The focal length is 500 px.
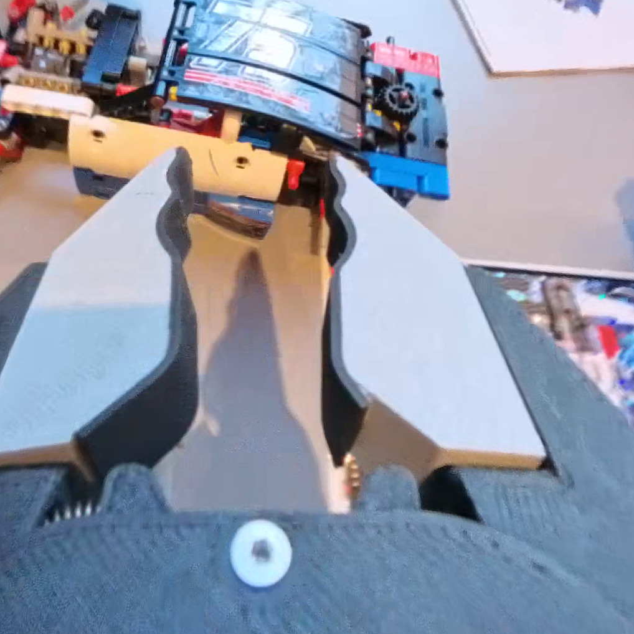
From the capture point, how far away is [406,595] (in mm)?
55

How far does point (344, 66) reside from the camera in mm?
222

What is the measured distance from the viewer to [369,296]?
90 millimetres

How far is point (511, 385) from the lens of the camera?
7.9 cm

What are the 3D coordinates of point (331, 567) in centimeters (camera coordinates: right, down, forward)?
(0.1, 2.3, 5.6)

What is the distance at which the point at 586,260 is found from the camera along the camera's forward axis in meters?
0.31

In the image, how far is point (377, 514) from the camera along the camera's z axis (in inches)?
2.40

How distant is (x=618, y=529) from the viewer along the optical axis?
66 mm

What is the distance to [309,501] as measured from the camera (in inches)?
9.16

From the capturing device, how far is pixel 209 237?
24.9cm

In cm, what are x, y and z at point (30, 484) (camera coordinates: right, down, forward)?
(-3.4, 1.9, 6.1)
